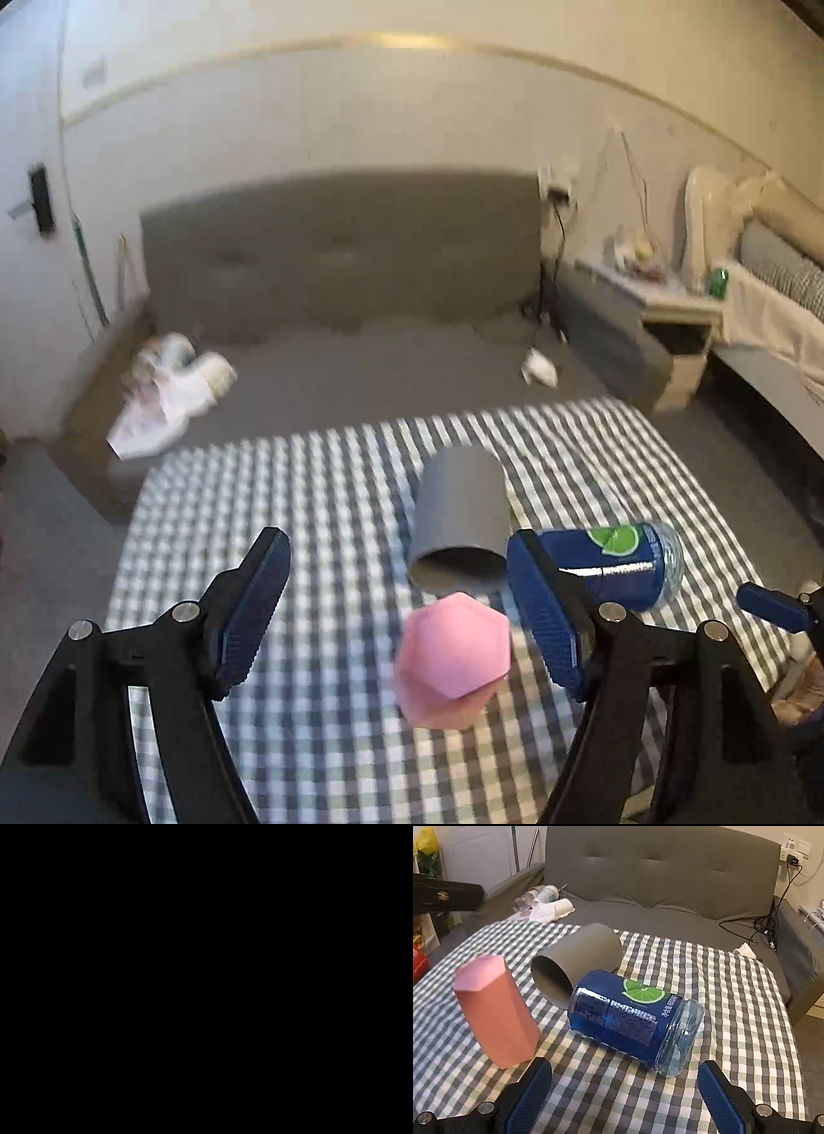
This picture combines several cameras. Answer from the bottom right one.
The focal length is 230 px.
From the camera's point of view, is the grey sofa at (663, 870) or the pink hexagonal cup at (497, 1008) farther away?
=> The grey sofa.
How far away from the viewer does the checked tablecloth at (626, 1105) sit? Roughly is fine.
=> About 19 cm.
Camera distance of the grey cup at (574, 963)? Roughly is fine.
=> About 23 cm.
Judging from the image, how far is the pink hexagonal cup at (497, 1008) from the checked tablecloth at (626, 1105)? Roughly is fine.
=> About 13 cm.
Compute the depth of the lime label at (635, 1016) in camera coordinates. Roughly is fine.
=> About 18 cm.
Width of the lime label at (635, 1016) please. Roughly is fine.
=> About 6 cm.
